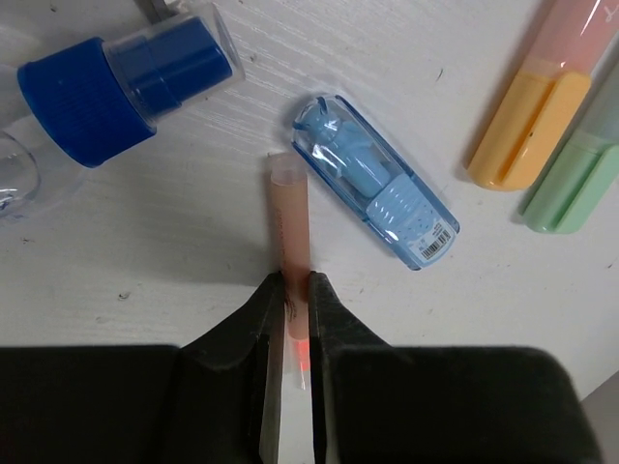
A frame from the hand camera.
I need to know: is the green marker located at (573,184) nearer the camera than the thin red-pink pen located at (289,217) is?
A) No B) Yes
A
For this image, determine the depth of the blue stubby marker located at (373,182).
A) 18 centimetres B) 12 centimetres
B
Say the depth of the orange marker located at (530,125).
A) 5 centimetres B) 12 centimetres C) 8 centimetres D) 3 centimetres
B
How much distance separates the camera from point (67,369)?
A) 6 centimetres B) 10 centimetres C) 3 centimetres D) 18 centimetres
C
